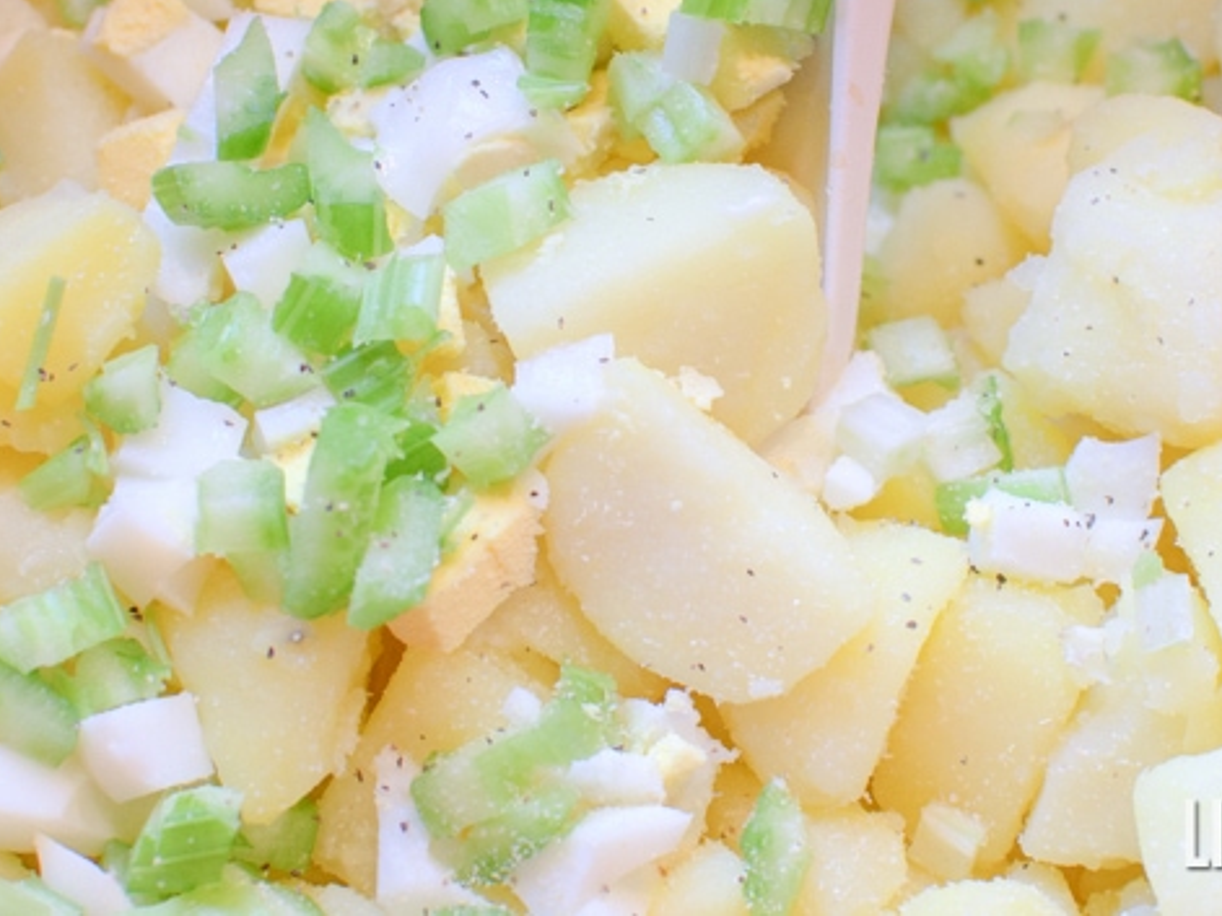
Please tell me the depth of the green celery piece @ column 338, row 507 as seen from the camera. Use m.
~0.196 metres
In this picture, how far from the camera is point column 1044, row 92 in m?
~0.245 metres
From this vantage point, how far off is point column 924, row 686 in m?
~0.209 metres
How far off is point column 732, row 717 from whoever took this picture in m?
~0.207 metres
What's the range from the camera to point column 450, row 237 in m?
~0.209 metres
What is the true 3D distance from point column 1044, row 92 to the green celery piece @ column 338, row 507 in m?
~0.088 metres
